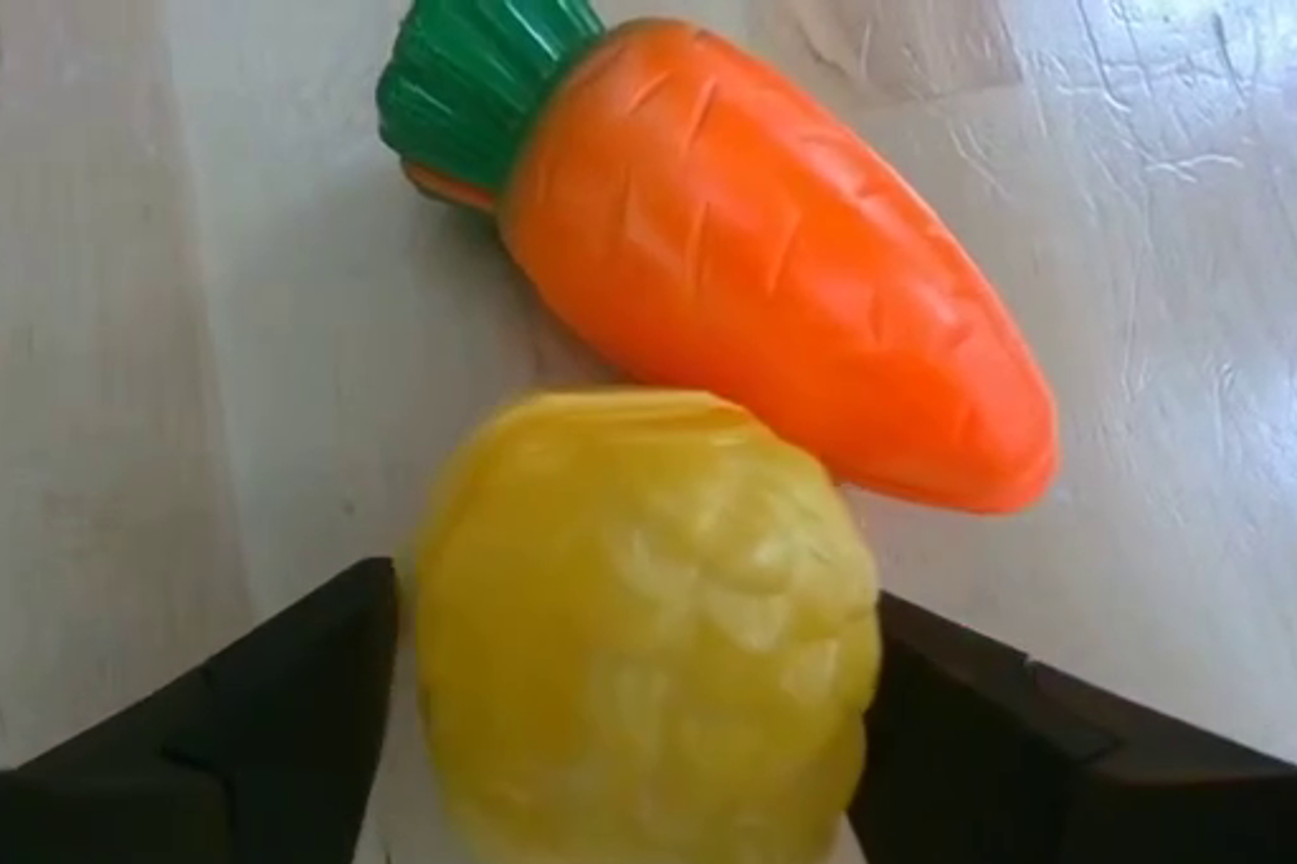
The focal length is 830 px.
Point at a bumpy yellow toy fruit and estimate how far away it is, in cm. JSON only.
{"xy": [647, 568], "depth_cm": 6.8}
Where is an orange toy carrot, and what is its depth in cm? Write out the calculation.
Location: (725, 241)
Edge pixels: (629, 374), (830, 116)
Size in pixels = √((830 - 629)² + (374 - 116)²) = 327 px
Actual size ≈ 3.6 cm
Distance from the camera = focal length × actual size / size in pixels = 830 × 3.6 / 327 = 9.1 cm
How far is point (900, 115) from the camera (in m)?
0.13
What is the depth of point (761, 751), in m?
0.07
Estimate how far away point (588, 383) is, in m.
0.12
